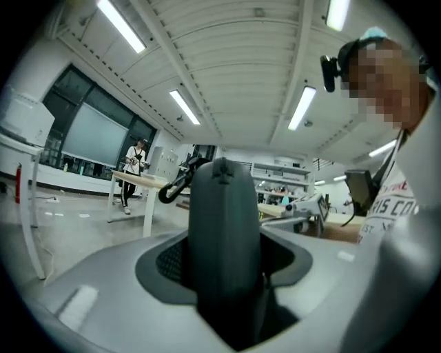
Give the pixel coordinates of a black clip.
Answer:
(175,188)

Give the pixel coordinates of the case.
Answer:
[224,227]

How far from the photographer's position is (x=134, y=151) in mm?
1818
